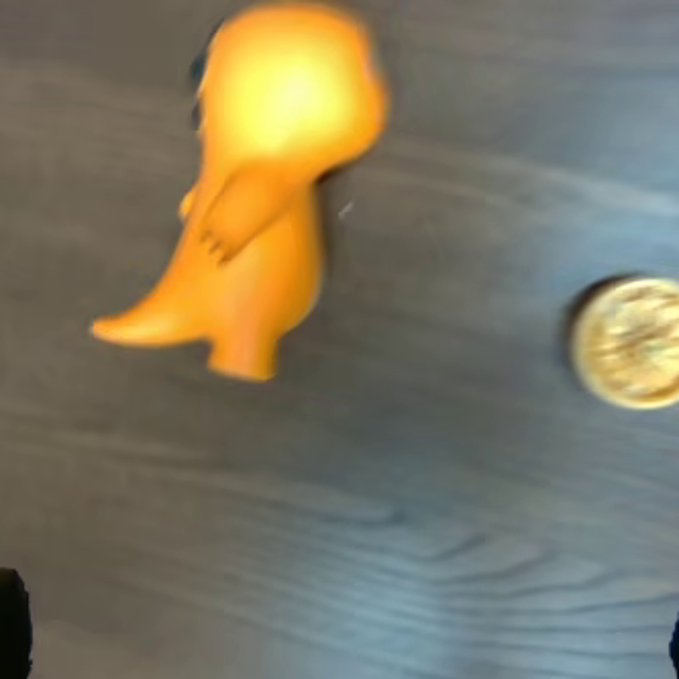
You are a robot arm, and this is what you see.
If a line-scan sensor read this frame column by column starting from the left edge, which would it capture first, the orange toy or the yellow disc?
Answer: The orange toy
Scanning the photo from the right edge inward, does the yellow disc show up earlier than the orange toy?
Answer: Yes
